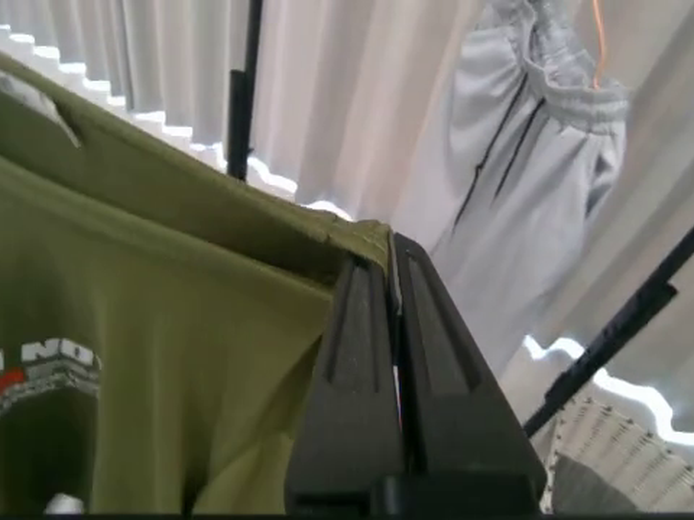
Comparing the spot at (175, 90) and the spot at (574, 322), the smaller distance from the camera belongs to the spot at (574, 322).
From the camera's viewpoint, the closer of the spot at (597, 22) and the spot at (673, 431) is the spot at (597, 22).
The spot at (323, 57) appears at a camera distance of 1.4 m.
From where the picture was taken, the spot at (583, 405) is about 0.8 m away.
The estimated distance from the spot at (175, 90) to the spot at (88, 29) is 0.5 m.
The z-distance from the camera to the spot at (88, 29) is 1.9 m.
